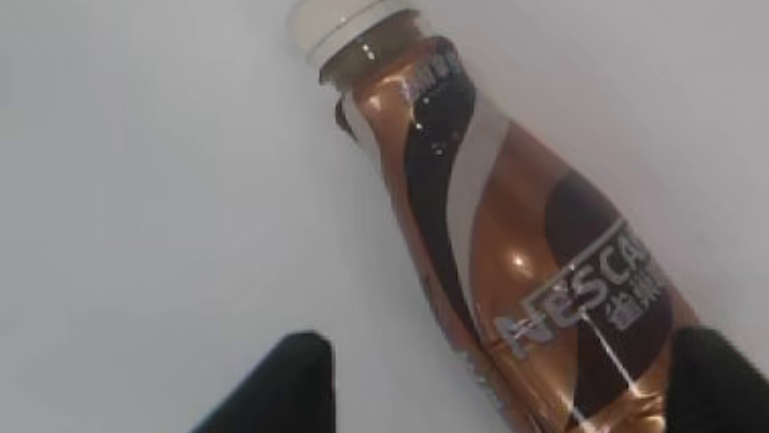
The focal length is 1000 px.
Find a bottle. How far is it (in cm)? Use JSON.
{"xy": [550, 295], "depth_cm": 24.2}
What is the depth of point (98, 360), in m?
0.292
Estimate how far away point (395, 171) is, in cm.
25.8
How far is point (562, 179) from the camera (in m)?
0.256
